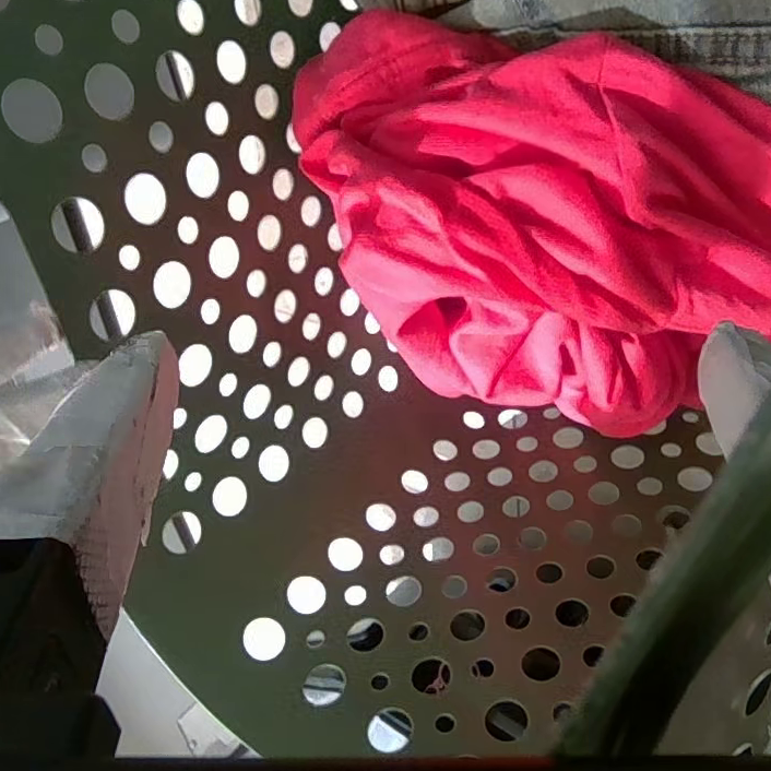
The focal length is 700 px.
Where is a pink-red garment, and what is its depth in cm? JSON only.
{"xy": [590, 206], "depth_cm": 25.1}
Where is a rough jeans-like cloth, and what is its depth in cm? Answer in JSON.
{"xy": [759, 35], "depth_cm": 23.9}
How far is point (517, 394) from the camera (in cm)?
32.1
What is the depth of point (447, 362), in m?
0.316
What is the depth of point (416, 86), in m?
0.279
